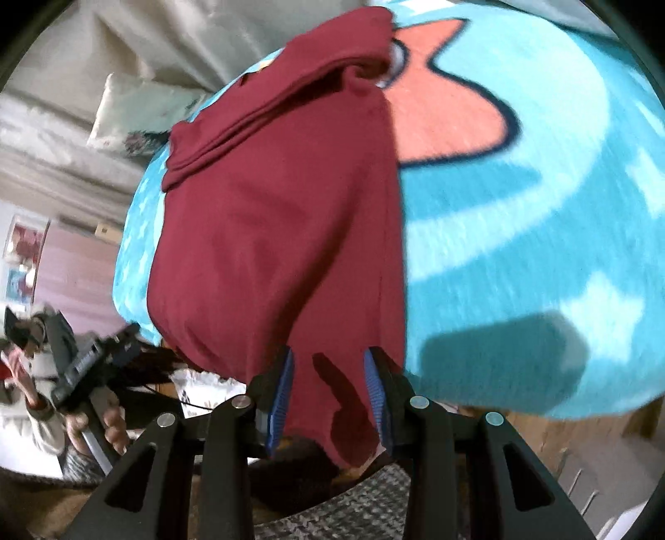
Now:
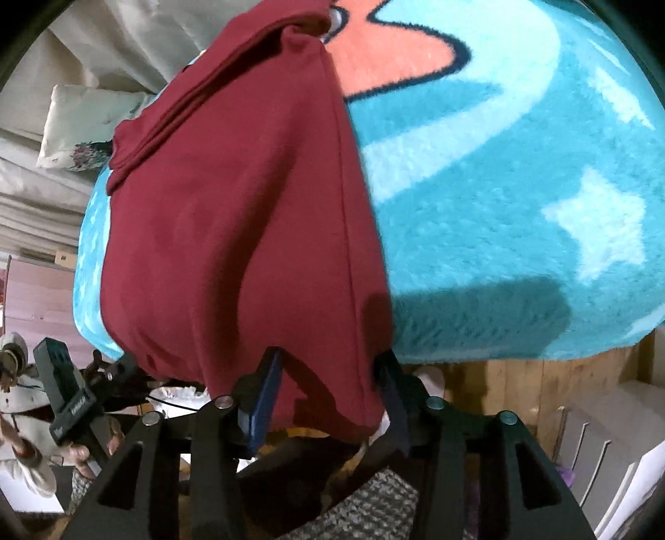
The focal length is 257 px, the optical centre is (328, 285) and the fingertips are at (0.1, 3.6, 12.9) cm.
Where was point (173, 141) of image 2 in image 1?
[233, 157]
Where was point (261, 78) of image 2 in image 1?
[321, 118]
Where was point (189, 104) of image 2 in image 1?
[250, 124]
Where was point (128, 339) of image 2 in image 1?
[173, 333]
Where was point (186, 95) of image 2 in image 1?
[248, 115]
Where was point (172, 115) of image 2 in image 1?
[232, 131]
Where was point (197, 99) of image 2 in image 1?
[258, 120]
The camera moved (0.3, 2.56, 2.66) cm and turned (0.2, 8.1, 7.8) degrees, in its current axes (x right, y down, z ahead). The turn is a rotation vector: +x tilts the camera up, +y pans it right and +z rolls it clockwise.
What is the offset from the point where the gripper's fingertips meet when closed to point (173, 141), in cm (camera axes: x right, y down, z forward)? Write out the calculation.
Same point in image 1: (233, 157)
Lens distortion: too large to triangulate
Estimated depth ≈ 18.4 cm
Right of the camera ≈ -14.9 cm
Down from the camera ≈ -14.0 cm
From the fingertips = (right, down, depth) - fingertips = (-14.9, -14.0, 18.4) - (0.1, 3.6, 12.9) = (-15.0, -17.6, 5.5) cm
Would closing now pinch that exact spot? no
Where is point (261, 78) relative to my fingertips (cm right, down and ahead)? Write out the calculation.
Same point in image 1: (321, 118)
Lens distortion: too large to triangulate
Estimated depth ≈ 13.8 cm
Right of the camera ≈ -5.0 cm
Down from the camera ≈ -15.3 cm
From the fingertips = (right, down, depth) - fingertips = (-5.0, -15.3, 13.8) - (0.1, 3.6, 12.9) = (-5.1, -18.9, 0.9) cm
Would closing now pinch that exact spot? no
